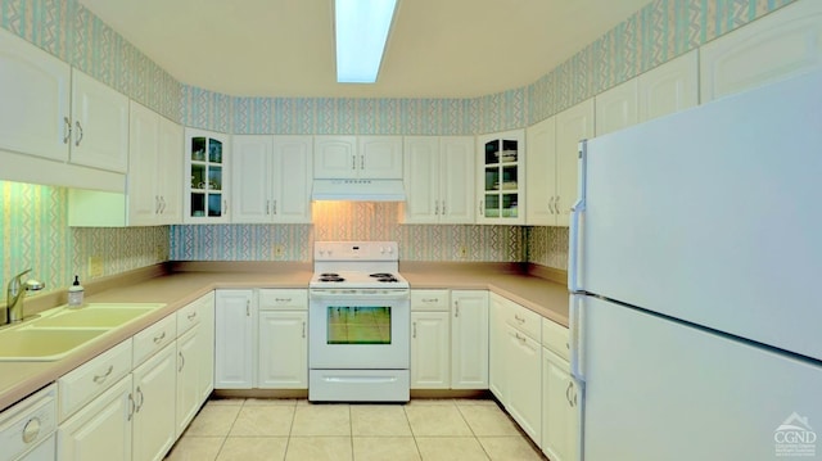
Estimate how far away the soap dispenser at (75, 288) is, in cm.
205.0
